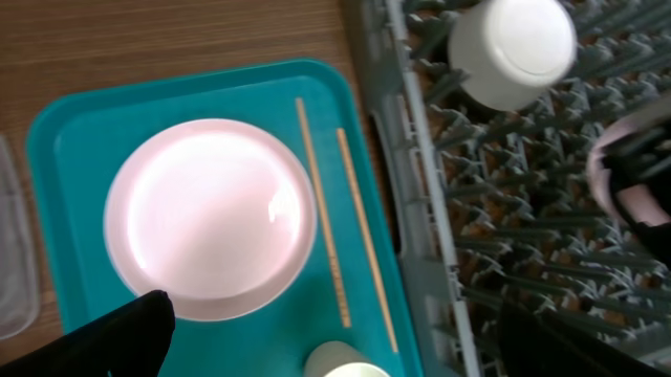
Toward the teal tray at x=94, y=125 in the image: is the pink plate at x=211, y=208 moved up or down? up
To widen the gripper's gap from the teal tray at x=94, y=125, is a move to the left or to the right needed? right
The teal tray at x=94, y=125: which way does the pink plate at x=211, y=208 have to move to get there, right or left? left
